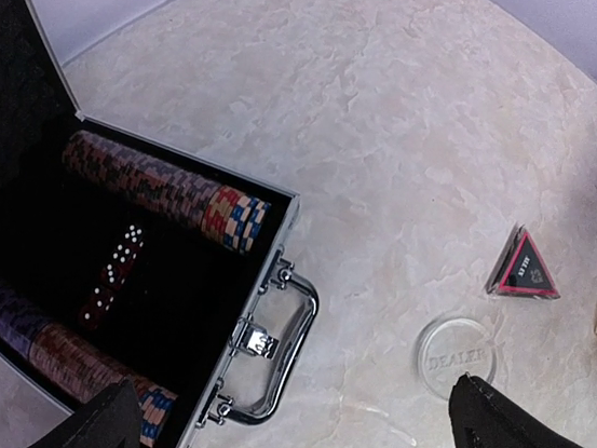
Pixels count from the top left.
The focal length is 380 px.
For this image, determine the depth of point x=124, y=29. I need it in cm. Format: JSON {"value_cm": 37.5}
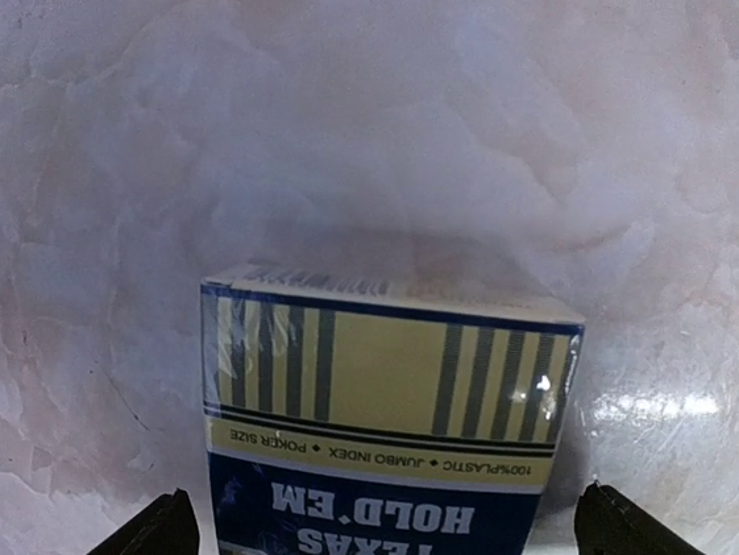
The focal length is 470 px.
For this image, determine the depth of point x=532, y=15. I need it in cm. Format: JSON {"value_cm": 8.0}
